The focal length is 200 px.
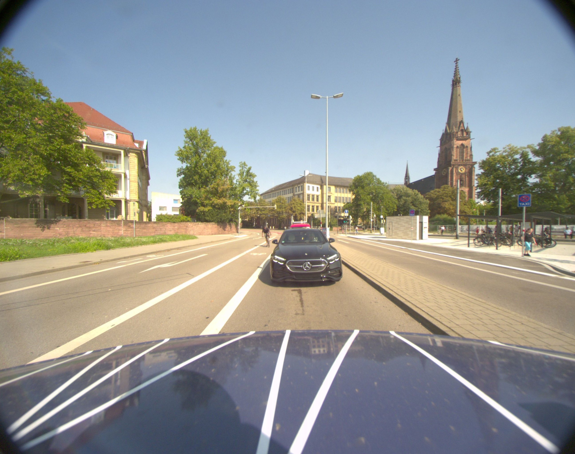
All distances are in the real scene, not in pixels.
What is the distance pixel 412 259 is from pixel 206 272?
953 cm

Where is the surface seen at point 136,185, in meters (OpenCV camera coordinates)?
(-27.71, -7.94, 36.87)

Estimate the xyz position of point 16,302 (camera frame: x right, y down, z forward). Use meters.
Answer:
(-6.60, 1.76, 4.90)

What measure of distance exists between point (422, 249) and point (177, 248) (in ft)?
60.9

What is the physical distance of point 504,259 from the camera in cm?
1025

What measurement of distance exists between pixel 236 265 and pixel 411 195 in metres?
75.1

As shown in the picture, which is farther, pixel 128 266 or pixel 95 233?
pixel 95 233

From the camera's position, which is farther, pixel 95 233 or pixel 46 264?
pixel 95 233

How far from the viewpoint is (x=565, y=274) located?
268 inches

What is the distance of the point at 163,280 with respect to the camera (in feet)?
22.0

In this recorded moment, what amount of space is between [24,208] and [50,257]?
111 ft

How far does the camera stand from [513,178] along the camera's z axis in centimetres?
4340

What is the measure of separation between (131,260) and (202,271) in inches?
243

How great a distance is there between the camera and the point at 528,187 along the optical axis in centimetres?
3951

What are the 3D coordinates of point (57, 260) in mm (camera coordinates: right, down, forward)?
(-11271, 1530, 9859)

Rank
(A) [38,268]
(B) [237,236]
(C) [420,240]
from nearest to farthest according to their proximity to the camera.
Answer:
1. (A) [38,268]
2. (C) [420,240]
3. (B) [237,236]

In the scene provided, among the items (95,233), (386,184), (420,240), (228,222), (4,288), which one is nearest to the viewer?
(4,288)

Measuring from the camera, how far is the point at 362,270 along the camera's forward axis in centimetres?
692

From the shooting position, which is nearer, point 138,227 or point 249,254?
point 249,254

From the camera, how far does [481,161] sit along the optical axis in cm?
4913

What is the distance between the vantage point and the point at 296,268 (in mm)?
4910

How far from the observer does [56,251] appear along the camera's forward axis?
1158 centimetres

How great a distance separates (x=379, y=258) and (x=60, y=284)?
40.5ft
